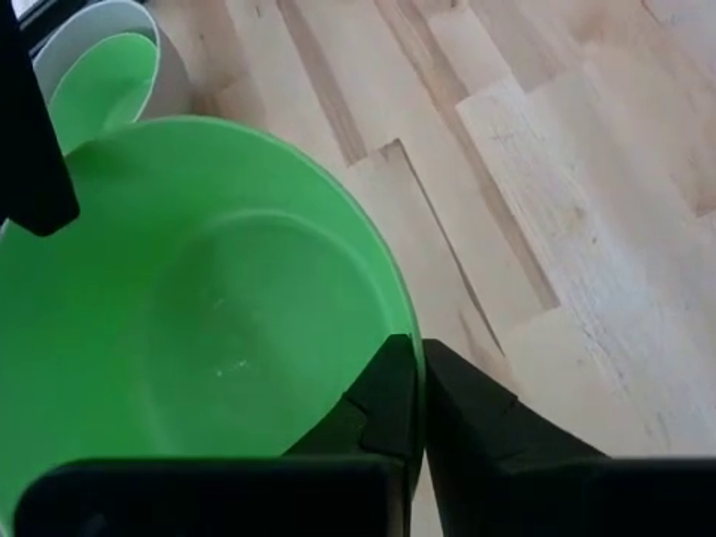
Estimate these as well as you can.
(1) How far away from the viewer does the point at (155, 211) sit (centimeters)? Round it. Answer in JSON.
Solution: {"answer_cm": 14}
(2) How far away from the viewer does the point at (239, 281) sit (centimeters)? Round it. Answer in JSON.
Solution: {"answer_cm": 15}
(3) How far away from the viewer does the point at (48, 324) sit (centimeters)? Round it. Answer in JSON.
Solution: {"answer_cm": 14}
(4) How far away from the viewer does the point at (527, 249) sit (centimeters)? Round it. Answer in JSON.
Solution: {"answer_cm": 30}
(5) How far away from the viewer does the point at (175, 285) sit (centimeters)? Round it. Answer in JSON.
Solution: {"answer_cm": 16}
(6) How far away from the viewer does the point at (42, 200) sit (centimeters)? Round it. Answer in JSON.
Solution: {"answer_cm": 11}
